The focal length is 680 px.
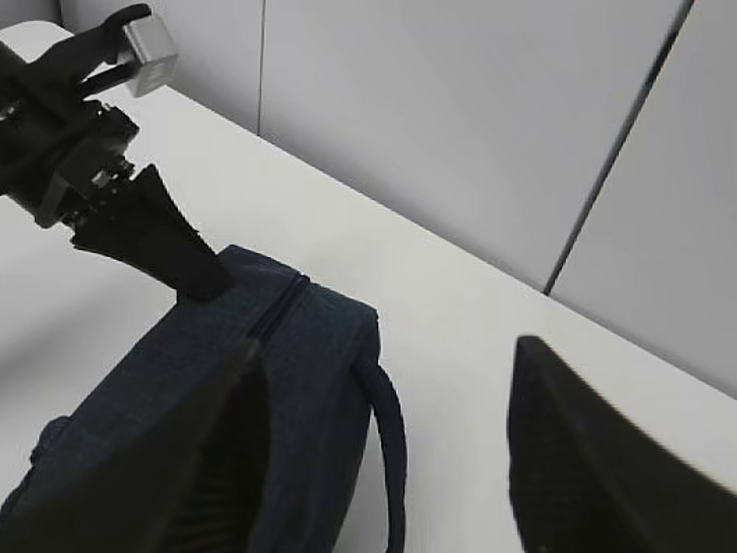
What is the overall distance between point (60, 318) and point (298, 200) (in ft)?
0.856

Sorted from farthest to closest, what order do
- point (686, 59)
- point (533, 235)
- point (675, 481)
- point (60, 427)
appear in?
point (533, 235)
point (686, 59)
point (60, 427)
point (675, 481)

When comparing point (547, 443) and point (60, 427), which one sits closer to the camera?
point (547, 443)

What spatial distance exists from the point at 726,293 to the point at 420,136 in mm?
314

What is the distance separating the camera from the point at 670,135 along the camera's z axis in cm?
52.1

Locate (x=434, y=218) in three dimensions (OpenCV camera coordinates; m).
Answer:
(0.072, -0.063, 0.734)

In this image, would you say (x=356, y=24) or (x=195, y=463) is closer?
(x=195, y=463)

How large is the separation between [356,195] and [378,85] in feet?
0.423

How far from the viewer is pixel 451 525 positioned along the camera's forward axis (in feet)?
1.644

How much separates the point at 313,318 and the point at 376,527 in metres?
0.200

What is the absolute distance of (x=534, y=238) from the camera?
66.3cm

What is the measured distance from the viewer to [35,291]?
607 mm

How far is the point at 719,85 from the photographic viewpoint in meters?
0.478

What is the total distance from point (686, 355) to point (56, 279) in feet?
1.882

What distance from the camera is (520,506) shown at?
111 millimetres

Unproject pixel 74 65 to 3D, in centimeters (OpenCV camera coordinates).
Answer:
(-14.7, -10.6, 34.5)

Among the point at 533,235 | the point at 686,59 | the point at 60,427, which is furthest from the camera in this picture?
the point at 533,235

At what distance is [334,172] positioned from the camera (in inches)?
31.30

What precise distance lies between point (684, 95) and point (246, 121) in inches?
20.58

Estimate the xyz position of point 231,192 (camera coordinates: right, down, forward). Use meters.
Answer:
(-0.146, -0.090, 0.732)

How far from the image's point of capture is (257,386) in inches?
4.24

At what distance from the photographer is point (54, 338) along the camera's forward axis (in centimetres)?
57.4

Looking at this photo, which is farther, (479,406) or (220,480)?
(479,406)
